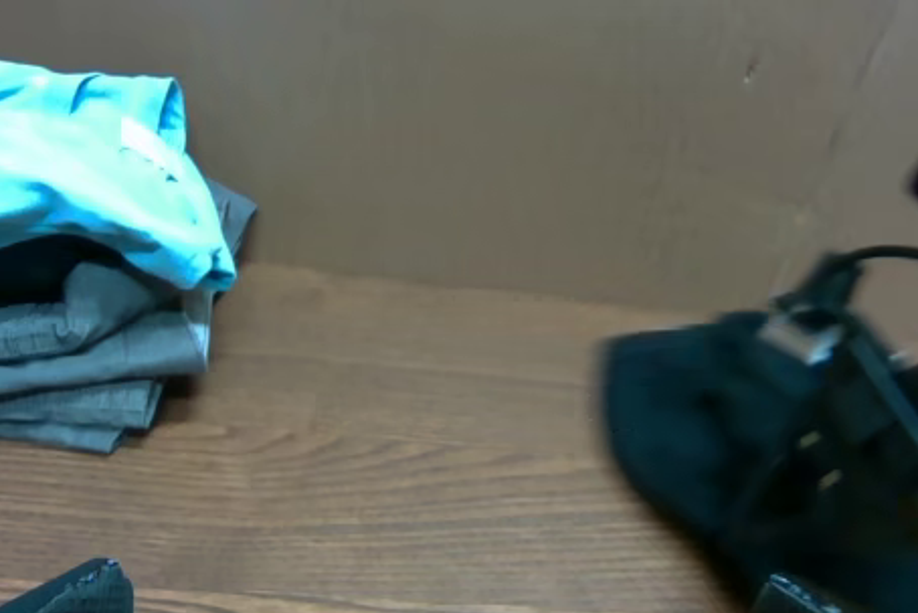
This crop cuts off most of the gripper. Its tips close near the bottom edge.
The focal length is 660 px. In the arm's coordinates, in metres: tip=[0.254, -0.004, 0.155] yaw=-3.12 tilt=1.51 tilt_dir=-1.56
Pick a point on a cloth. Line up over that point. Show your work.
Cloth: pixel (43, 148)
Spot straight below the gripper: below the image
Error right in the image ≈ -0.218 m
Error up in the image ≈ 0.298 m
Image right, in the arm's axes = (cos(yaw), sin(yaw)) = (cos(-3.12), sin(-3.12)) = (-1.000, -0.022)
Image up, in the arm's axes = (-sin(yaw), cos(yaw)) = (0.022, -1.000)
Move = error right × image right + error up × image up = -0.218 × (-1.000, -0.022) + 0.298 × (0.022, -1.000) = (0.225, -0.293) m
Target = tip + move = (0.254, -0.004) + (0.225, -0.293) = (0.479, -0.297) m
Length of the move = √(0.225² + (-0.293)²) = 0.369 m
Lined up to begin with (within 0.02 m)? 0.369 ≥ 0.02, so no
